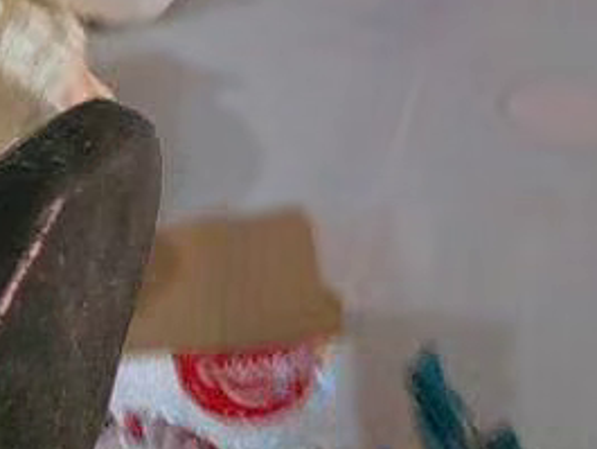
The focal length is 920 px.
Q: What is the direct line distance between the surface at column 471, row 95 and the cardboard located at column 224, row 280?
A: 16.4 centimetres.
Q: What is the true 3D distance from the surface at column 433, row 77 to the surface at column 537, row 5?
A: 9.8 centimetres.
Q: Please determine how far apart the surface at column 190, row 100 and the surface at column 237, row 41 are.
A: 5.0 centimetres.
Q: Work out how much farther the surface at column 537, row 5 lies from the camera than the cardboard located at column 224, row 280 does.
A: 19.4 centimetres.
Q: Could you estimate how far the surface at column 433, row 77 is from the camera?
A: 36.6 centimetres.
